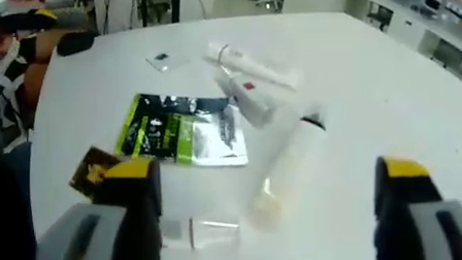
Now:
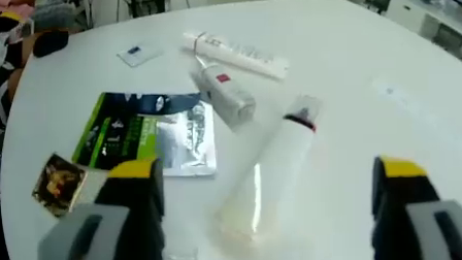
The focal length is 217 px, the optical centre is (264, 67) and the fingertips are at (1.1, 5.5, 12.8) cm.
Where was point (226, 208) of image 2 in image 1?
[257, 192]
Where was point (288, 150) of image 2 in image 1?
[305, 145]
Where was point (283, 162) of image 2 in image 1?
[299, 157]
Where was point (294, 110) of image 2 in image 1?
[307, 114]
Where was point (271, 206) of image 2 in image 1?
[291, 193]
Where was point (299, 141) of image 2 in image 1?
[312, 140]
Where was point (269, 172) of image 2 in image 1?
[289, 165]
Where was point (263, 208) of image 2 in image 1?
[285, 194]
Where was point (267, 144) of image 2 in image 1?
[287, 142]
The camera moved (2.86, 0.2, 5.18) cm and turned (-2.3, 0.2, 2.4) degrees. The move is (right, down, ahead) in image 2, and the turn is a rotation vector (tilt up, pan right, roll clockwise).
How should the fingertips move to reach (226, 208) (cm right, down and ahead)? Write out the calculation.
In image 1: (257, 192)
Lens distortion: too large to triangulate
Depth: about 13.7 cm
Right of the camera: about -2.9 cm
Down from the camera: about 10.7 cm
From the fingertips = (right, down, depth) - fingertips = (-2.9, 10.7, 13.7) - (1.1, 5.5, 12.8) = (-4.0, 5.2, 0.9) cm
If I closed now, would that point be between the fingertips? no
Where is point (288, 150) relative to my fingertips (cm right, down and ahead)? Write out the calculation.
In image 1: (305, 145)
Lens distortion: too large to triangulate
Depth: about 17.9 cm
Right of the camera: about 2.1 cm
Down from the camera: about 7.2 cm
From the fingertips = (right, down, depth) - fingertips = (2.1, 7.2, 17.9) - (1.1, 5.5, 12.8) = (1.0, 1.7, 5.1) cm
If I closed now, would that point be between the fingertips? no
